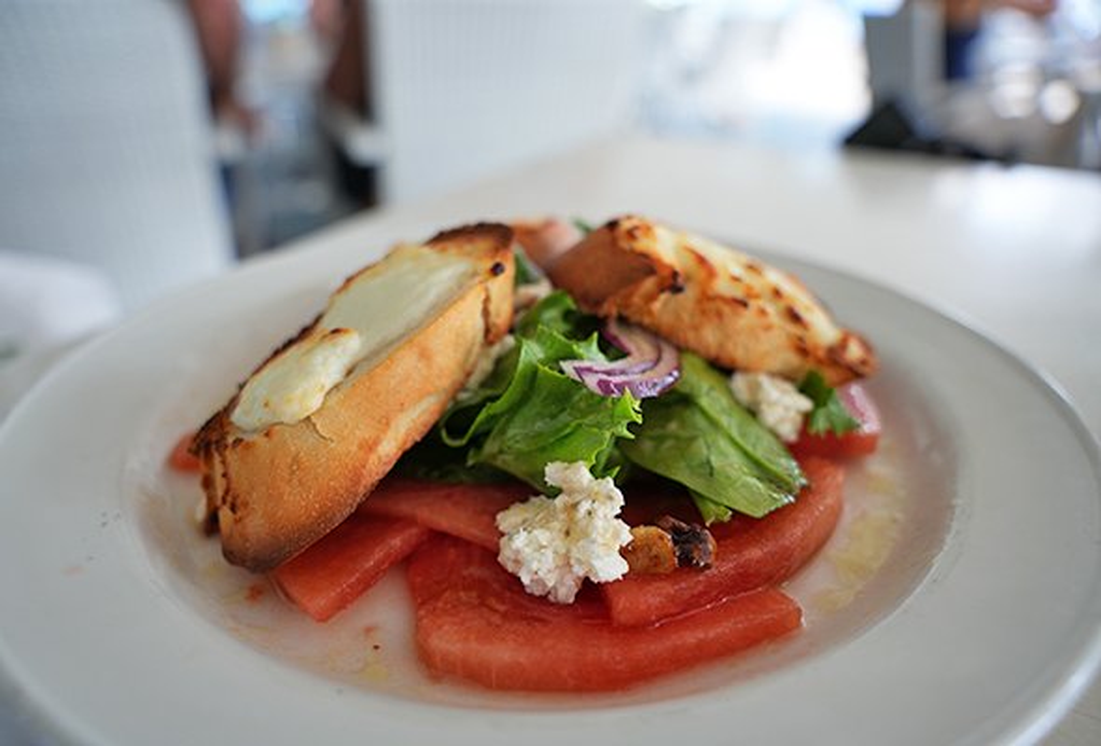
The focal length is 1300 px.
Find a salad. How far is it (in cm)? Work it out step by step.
Position in the image: (598, 502)
Opposite edges: (273, 580), (878, 435)
Span in pixels = sqrt((878 - 273)^2 + (580 - 435)^2) = 622 px
Physical span ≈ 14.3 cm
Depth = focal length * physical span / span in pixels = 1300 * 14.3 / 622 = 29.9 cm
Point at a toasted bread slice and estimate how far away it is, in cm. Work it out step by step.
Position in the image: (353, 392)
Opposite edges: (222, 549), (506, 228)
Span in pixels = sqrt((506 - 222)^2 + (549 - 228)^2) = 429 px
Physical span ≈ 9.6 cm
Depth = focal length * physical span / span in pixels = 1300 * 9.6 / 429 = 29.1 cm
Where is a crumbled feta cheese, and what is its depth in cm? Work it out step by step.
Position in the image: (566, 534)
Opposite edges: (521, 580), (613, 483)
Span in pixels = sqrt((613 - 521)^2 + (580 - 483)^2) = 134 px
Physical span ≈ 2.9 cm
Depth = focal length * physical span / span in pixels = 1300 * 2.9 / 134 = 28.1 cm
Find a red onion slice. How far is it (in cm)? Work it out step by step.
Position in the image: (633, 368)
Opposite edges: (562, 370), (680, 359)
Span in pixels = sqrt((680 - 562)^2 + (370 - 359)^2) = 119 px
Physical span ≈ 2.9 cm
Depth = focal length * physical span / span in pixels = 1300 * 2.9 / 119 = 31.7 cm
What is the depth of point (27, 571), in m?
0.27
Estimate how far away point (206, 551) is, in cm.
30.7
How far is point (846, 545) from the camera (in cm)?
30.7
